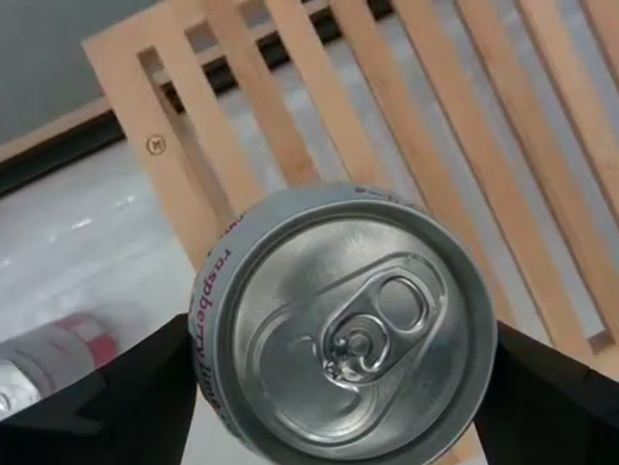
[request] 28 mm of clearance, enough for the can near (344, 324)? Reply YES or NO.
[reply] NO.
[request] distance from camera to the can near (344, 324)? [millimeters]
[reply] 83 mm.
